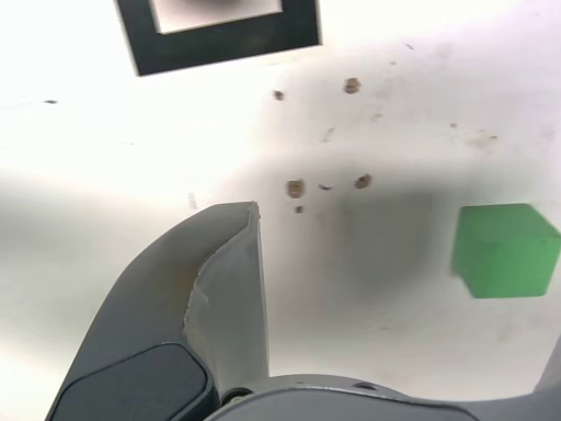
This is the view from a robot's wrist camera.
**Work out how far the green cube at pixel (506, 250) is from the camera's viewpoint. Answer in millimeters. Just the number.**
226

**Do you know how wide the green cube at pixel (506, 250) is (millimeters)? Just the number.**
58

